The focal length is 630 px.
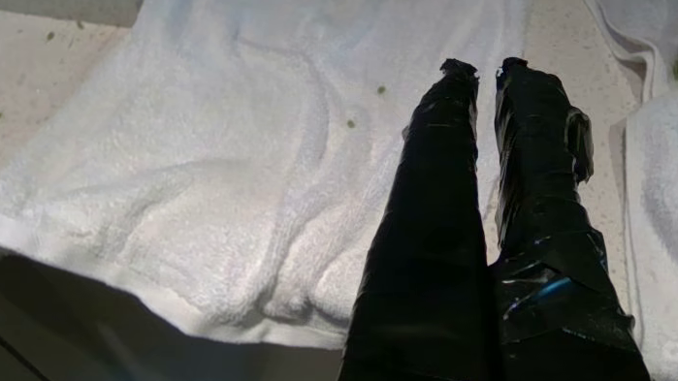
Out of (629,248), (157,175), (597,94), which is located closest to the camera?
(629,248)

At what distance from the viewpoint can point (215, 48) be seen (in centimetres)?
44.8

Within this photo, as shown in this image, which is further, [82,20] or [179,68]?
[82,20]

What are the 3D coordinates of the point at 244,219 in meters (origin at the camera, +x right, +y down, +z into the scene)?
(-0.052, 0.016, 0.364)

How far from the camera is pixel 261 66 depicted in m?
0.438

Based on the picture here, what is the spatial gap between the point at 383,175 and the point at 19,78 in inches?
10.35

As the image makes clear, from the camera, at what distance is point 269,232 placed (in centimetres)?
35.9

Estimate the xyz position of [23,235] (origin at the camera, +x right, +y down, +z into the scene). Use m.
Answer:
(-0.163, 0.023, 0.351)

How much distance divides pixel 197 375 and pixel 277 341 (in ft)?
0.830

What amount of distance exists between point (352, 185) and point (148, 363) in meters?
0.328

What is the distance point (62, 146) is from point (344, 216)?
0.178 m

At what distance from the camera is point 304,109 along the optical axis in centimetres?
41.3

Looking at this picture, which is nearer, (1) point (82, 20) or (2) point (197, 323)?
(2) point (197, 323)

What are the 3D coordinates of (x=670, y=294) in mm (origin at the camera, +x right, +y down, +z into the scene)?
(175, 55, 322)

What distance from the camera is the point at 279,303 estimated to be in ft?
1.154

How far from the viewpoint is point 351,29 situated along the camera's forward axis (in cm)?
46.1

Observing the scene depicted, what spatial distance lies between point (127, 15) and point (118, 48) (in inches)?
1.45

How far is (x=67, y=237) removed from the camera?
0.356 m

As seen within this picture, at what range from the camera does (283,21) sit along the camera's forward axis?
1.533ft

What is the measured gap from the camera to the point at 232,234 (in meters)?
0.361

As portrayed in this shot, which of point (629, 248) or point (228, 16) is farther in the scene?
point (228, 16)

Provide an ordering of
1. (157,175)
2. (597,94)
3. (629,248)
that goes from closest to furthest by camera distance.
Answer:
(629,248), (157,175), (597,94)

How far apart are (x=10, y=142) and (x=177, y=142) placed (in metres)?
0.105
